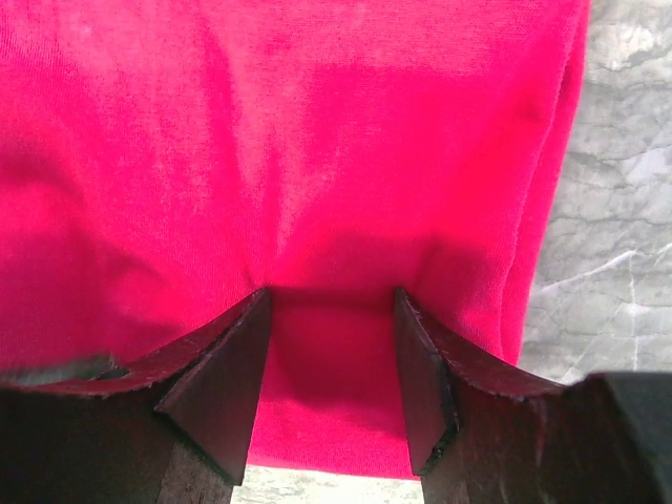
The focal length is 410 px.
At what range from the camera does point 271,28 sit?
119mm

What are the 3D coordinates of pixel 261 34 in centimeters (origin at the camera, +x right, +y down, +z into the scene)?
(-2.4, -6.3, 12.0)

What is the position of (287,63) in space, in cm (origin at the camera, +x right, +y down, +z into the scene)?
(-1.7, -5.5, 12.2)

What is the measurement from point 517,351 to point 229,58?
139 mm

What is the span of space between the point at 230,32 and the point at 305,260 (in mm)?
73

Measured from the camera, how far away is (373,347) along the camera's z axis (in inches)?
5.95

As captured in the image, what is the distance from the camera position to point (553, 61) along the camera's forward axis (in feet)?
0.375

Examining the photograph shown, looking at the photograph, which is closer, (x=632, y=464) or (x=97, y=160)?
(x=632, y=464)

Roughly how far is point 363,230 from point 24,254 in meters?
0.123

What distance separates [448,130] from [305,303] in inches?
2.97

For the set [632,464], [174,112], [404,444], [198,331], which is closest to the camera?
[632,464]

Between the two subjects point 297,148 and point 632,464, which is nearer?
point 632,464

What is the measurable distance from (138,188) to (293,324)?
7.1 centimetres

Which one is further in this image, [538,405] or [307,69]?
[307,69]

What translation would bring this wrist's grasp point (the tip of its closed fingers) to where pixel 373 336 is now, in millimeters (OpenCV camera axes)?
(16, 13, 1)

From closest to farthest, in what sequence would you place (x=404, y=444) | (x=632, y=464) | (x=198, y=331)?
(x=632, y=464) → (x=198, y=331) → (x=404, y=444)

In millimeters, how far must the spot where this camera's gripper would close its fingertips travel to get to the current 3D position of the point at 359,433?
55

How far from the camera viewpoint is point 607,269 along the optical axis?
0.463 feet

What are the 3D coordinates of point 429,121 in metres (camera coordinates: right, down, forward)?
(0.026, -0.039, 0.125)

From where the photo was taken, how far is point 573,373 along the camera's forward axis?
0.157 meters

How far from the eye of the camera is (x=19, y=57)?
127mm

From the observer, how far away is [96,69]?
4.96 inches

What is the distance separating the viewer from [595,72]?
0.122 m

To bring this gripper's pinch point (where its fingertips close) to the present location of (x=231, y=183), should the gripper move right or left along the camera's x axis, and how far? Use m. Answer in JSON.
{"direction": "left", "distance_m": 0.032}

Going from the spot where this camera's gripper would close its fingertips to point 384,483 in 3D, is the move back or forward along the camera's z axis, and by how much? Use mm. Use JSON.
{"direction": "forward", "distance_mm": 40}

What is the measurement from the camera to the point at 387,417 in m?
0.159
